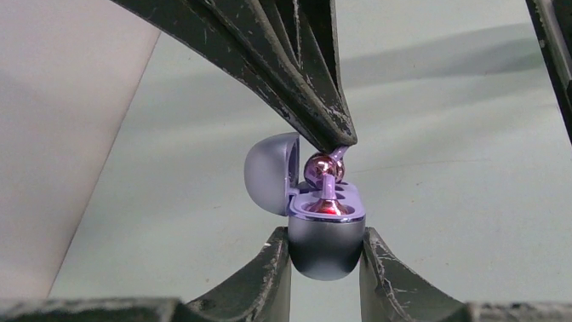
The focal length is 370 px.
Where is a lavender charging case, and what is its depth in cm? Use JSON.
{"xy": [325, 236], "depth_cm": 12.0}
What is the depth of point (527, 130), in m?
0.47
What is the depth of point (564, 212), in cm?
40.5
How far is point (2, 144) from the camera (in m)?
0.48
